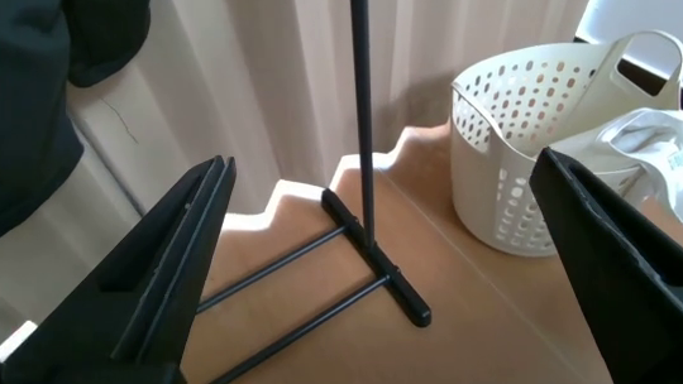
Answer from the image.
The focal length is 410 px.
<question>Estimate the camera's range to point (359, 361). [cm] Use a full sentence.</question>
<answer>Looking through the camera, point (359, 361) is about 80.3 centimeters away.</answer>
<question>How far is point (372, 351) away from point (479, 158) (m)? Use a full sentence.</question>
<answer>Taking depth into account, point (372, 351) and point (479, 158) are 0.425 meters apart.</answer>
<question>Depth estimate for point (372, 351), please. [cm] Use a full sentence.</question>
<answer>Looking through the camera, point (372, 351) is about 81.3 centimeters away.</answer>
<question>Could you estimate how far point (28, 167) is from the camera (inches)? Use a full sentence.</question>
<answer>Along the camera's viewing axis, point (28, 167) is 12.2 inches out.</answer>
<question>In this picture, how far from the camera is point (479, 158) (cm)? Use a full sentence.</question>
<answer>The depth of point (479, 158) is 74.3 centimeters.</answer>
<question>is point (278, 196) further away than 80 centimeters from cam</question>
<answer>yes</answer>
